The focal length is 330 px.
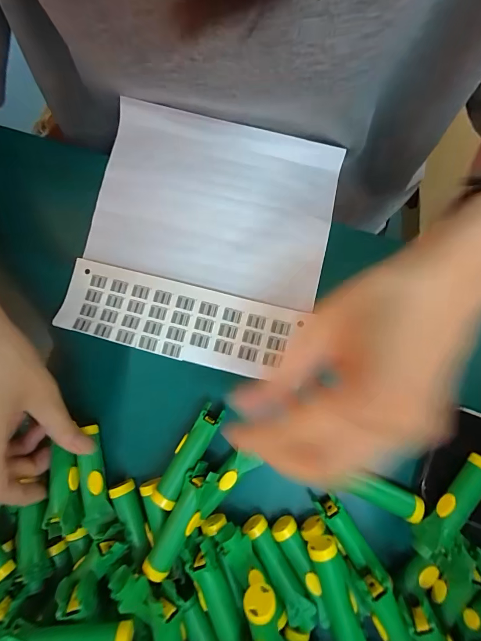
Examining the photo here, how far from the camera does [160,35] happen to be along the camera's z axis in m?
0.200

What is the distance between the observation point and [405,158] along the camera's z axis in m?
0.324

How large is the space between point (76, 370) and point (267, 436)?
19.2 cm

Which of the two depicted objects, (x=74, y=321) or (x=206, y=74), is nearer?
(x=206, y=74)

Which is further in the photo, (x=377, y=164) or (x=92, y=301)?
(x=377, y=164)

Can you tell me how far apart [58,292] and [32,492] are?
185 millimetres

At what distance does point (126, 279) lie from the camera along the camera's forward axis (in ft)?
0.915

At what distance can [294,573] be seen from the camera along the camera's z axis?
0.249 metres

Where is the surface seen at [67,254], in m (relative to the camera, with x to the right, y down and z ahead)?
(-0.184, -0.071, 0.352)

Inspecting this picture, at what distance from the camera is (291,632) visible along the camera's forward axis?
0.787 feet

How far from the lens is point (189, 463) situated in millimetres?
250

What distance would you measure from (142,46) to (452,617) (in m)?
0.430

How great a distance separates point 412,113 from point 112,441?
35.8cm

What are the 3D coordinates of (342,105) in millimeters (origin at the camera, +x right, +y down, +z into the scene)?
(71, -149, 230)

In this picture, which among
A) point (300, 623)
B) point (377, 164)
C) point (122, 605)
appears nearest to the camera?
point (122, 605)

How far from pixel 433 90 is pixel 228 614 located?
0.391 meters

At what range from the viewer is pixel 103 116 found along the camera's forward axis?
32.5cm

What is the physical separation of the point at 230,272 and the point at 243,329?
0.174 ft

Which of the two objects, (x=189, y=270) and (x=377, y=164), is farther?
(x=377, y=164)

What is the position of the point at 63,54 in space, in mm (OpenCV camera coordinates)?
(-136, -204, 253)

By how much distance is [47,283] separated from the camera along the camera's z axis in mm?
333

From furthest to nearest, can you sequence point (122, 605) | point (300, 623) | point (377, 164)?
point (377, 164) > point (300, 623) > point (122, 605)

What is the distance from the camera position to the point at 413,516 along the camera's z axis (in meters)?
0.245
